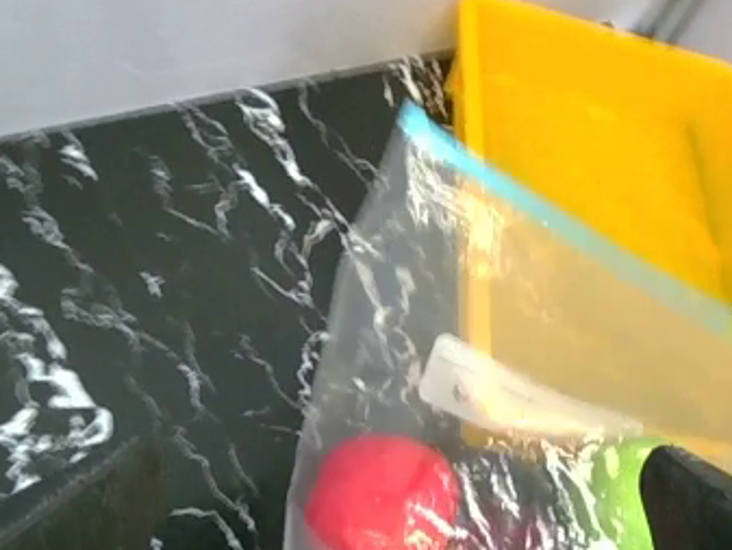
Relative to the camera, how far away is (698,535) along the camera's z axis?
119 mm

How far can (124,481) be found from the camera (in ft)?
0.438

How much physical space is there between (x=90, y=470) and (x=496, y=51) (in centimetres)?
61.9

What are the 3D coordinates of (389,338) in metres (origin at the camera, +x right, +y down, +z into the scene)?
(0.013, 0.034, 0.454)

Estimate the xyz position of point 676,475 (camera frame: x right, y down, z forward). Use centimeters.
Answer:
(5.0, 3.2, 13.1)

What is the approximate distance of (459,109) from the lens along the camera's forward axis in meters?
0.609

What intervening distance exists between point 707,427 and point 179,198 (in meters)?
0.351

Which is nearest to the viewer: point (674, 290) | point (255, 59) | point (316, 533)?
point (316, 533)

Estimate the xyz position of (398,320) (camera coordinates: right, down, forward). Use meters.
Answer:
(0.018, 0.025, 0.459)

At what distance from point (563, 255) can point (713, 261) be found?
21.2 cm

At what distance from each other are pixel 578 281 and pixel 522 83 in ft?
0.875

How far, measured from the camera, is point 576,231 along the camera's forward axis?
0.510 m

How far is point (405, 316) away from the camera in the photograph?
461 millimetres

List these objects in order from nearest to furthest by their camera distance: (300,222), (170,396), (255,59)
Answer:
(170,396), (300,222), (255,59)

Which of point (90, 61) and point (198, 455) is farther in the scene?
point (90, 61)

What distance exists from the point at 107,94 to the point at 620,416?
379mm

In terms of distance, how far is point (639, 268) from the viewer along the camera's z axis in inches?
20.27

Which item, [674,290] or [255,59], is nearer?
[674,290]

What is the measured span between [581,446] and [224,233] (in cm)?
25.7

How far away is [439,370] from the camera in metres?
0.447

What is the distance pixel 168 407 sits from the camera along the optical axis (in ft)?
1.526

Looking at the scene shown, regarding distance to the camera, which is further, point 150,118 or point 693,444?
point 150,118

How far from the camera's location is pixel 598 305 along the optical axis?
49.3 centimetres
